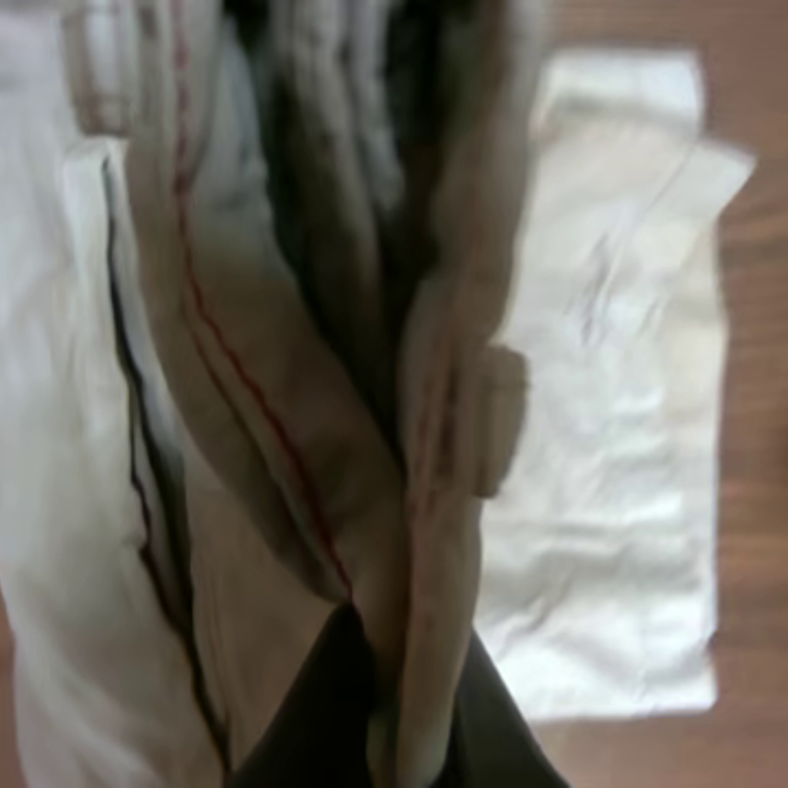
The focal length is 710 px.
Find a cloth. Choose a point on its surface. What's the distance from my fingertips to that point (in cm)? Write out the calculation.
Where the fingertips would meet: pixel (395, 647), depth: about 9.5 cm
Cloth: pixel (598, 592), depth: about 32.0 cm
Ahead = object depth - fingertip depth = 32.0 - 9.5 = 22.5 cm
Right of the fingertips: about 9.0 cm
Down from the fingertips: about 5.5 cm
Total distance = sqrt(ahead^2 + right^2 + down^2) = sqrt(22.5^2 + 9.0^2 + 5.5^2) = 24.8 cm
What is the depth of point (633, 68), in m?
0.294
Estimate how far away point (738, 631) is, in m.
0.333
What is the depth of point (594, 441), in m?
0.311
